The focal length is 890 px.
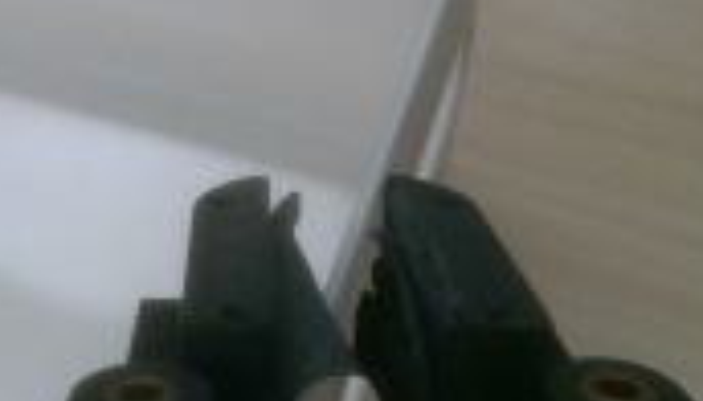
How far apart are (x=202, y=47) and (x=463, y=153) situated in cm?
8.8

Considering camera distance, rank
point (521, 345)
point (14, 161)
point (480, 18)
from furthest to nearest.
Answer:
point (480, 18)
point (14, 161)
point (521, 345)

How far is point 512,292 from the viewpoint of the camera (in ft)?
0.264

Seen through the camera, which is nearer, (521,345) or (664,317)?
(521,345)

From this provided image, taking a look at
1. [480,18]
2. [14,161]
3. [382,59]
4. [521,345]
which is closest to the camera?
[521,345]

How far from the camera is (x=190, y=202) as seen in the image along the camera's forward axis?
0.903ft

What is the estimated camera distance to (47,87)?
0.958 feet

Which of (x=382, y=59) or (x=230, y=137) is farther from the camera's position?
(x=230, y=137)

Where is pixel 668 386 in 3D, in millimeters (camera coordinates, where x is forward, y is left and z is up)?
(74, -25, -15)

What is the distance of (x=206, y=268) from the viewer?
0.083 meters

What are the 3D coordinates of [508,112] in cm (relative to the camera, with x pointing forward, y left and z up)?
(29.2, -4.9, 2.8)

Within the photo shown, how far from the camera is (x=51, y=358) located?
25.0 centimetres

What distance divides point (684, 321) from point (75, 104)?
19.8 centimetres

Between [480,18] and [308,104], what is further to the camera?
[480,18]

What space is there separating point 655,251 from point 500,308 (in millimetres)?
202

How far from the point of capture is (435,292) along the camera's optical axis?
0.081 m

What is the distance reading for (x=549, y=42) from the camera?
305 millimetres

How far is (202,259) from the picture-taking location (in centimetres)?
8.5

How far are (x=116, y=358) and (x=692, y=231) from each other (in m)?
0.170

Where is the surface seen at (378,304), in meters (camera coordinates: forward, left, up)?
(0.095, -0.003, -0.011)

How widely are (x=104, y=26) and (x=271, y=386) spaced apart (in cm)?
22.3

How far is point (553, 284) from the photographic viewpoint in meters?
0.262

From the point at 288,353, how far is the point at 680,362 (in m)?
0.196
